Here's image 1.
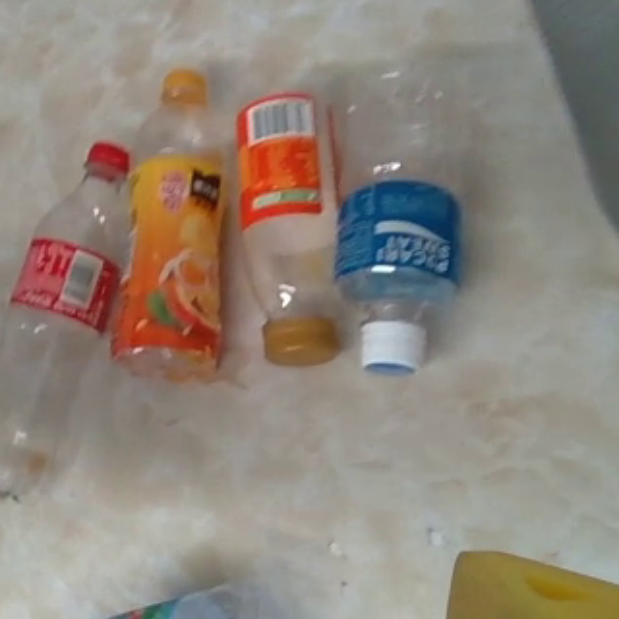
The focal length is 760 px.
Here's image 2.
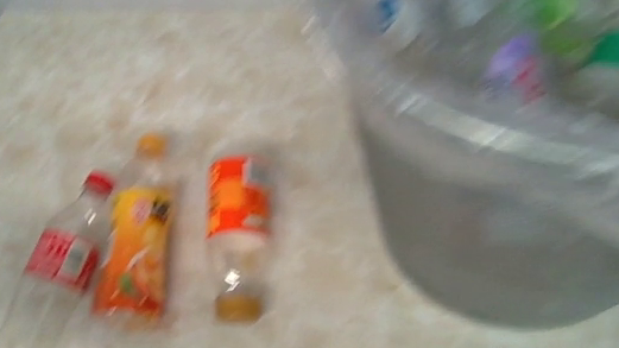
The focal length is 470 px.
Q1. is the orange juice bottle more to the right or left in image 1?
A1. Left

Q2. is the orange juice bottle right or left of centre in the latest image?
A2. Left

